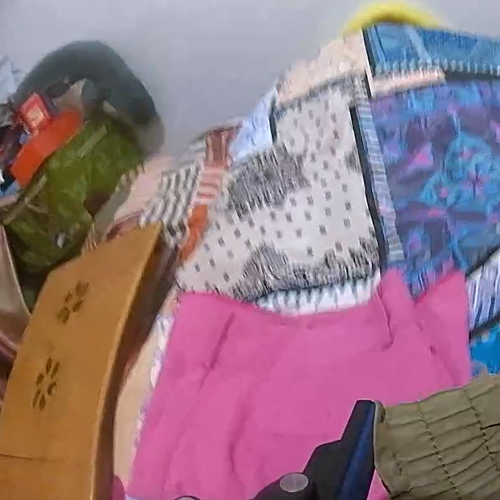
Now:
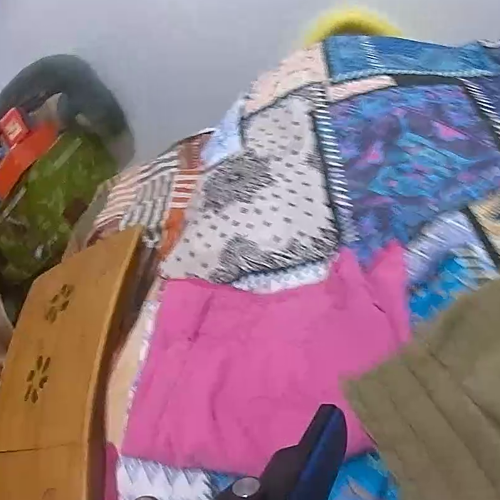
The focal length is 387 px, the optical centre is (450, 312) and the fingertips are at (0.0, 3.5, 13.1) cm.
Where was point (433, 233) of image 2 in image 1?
out of view
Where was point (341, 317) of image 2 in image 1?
[386, 356]
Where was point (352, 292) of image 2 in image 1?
[399, 324]
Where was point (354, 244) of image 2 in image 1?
[400, 264]
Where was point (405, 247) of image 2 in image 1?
[465, 275]
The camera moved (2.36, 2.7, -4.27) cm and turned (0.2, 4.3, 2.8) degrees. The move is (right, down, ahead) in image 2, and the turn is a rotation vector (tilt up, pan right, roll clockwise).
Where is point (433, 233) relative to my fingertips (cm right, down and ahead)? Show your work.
In image 1: out of view, so can't triangulate
Estimated depth ≈ 28.6 cm
Right of the camera ≈ -1.3 cm
Down from the camera ≈ -6.0 cm
Offset = (right, down, depth) - fingertips = (-1.3, -6.0, 28.6) - (0.0, 3.5, 13.1) = (-1.3, -9.5, 15.5) cm
Between the fingers? no
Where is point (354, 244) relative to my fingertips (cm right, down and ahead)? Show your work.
In image 1: (400, 264)
Lens distortion: too large to triangulate
Estimated depth ≈ 35.3 cm
Right of the camera ≈ -9.0 cm
Down from the camera ≈ -6.4 cm
Offset = (right, down, depth) - fingertips = (-9.0, -6.4, 35.3) - (0.0, 3.5, 13.1) = (-9.0, -9.9, 22.2) cm
Between the fingers? no
